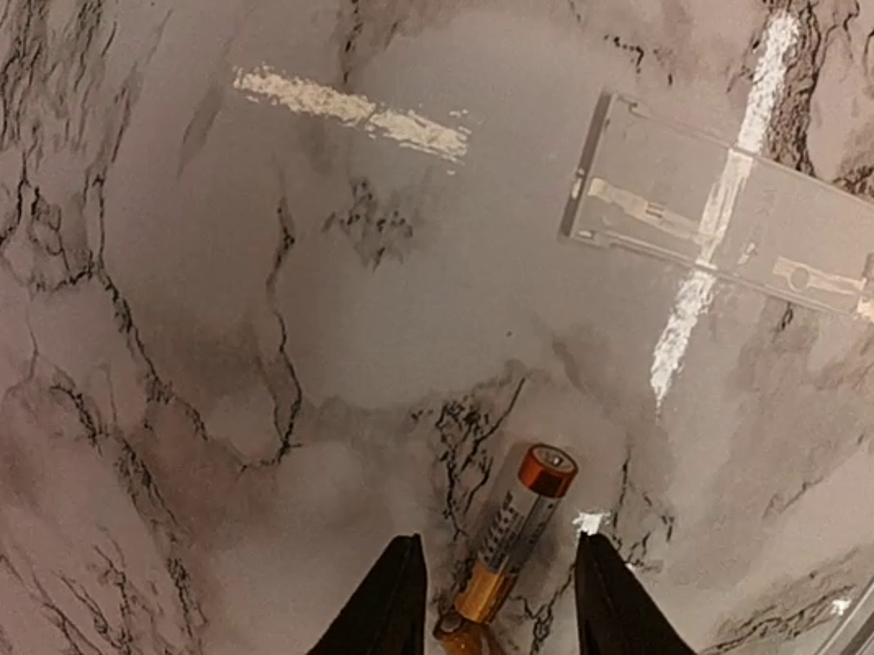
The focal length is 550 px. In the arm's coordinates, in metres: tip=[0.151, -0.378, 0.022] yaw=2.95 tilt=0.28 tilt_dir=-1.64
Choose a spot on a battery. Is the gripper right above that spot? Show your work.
Battery: at (547, 470)
Going straight down, the gripper lands at: (501, 541)
Error right in the image ≈ 0.009 m
Error up in the image ≈ 0.016 m
Image right, in the arm's axes = (cos(yaw), sin(yaw)) = (cos(2.95), sin(2.95)) = (-0.982, 0.190)
Image up, in the arm's axes = (-sin(yaw), cos(yaw)) = (-0.190, -0.982)
Move = error right * image right + error up * image up = 0.009 * (-0.982, 0.190) + 0.016 * (-0.190, -0.982) = (-0.012, -0.014) m
Goal = tip + move = (0.151, -0.378) + (-0.012, -0.014) = (0.139, -0.392) m
Length of the move = sqrt((-0.012)^2 + (-0.014)^2) = 0.018 m
Lined up (within 0.02 m)? 0.018 < 0.02, so yes
